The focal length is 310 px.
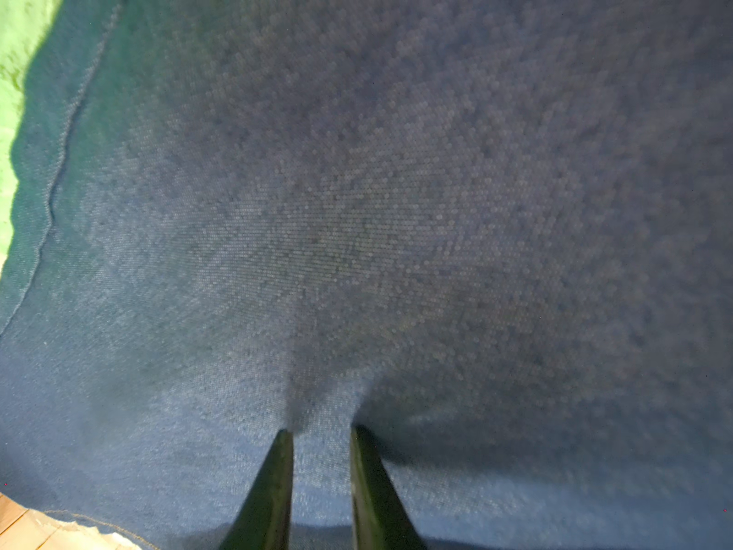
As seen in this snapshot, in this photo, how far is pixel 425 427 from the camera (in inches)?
3.38

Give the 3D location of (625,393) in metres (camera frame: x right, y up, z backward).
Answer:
(0.050, -0.022, -0.070)

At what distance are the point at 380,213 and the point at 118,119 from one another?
3.08 inches

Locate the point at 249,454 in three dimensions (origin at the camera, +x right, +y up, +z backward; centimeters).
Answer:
(-4.7, -6.6, -11.7)

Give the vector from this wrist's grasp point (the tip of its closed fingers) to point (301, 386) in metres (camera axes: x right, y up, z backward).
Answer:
(-0.006, 0.016, -0.001)

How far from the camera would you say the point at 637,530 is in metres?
0.08

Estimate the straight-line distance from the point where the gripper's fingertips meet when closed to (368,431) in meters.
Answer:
0.02

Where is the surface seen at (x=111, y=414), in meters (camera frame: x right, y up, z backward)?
(-0.132, -0.067, -0.142)

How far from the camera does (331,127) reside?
0.211ft

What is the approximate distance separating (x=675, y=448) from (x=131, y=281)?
0.491 feet

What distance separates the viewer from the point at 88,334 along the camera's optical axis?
0.406 feet

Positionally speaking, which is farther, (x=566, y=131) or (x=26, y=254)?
(x=26, y=254)

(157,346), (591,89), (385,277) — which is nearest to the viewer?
(591,89)

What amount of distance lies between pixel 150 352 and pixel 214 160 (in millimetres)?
83

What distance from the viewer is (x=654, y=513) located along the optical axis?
7.7cm

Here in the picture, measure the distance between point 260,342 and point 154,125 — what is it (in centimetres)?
6.5

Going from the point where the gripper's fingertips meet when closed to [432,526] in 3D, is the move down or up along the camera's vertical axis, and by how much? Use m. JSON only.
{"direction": "down", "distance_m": 0.022}

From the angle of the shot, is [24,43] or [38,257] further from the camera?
[38,257]

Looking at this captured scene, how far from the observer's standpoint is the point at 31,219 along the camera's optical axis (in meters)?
0.11

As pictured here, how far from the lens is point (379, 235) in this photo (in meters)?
0.07

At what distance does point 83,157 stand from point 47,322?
0.10 m

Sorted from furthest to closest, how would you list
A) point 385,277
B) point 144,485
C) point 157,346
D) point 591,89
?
point 144,485 > point 157,346 > point 385,277 > point 591,89

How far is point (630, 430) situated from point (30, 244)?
21.4 centimetres

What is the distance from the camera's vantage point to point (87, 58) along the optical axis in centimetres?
7.3

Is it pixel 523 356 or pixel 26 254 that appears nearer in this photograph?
pixel 523 356

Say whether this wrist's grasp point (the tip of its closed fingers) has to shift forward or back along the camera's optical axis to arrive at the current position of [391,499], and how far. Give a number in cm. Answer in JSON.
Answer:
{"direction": "back", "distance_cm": 2.5}

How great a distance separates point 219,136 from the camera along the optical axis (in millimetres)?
71
